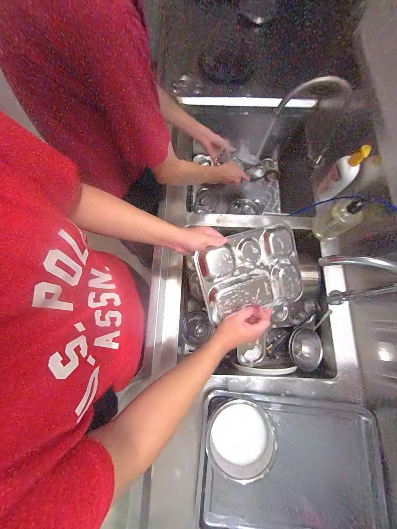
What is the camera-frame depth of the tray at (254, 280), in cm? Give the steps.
Opposite edges: (199, 286), (298, 261)
Real size parallel to the image plane ≈ 26.8 cm
Apparent size = √((298 − 199)² + (286 − 261)²) = 102 px
Focal length ≈ 200 px
Depth = focal length × real size / apparent size = 200 × 26.8 / 102 = 52.5 cm
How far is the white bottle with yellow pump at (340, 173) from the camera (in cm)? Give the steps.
Opposite edges: (367, 144), (318, 202)
Real size parallel to the image plane ≈ 26.9 cm
Apparent size = √((367 − 318)² + (202 − 144)²) = 76 px
Depth = focal length × real size / apparent size = 200 × 26.9 / 76 = 70.8 cm
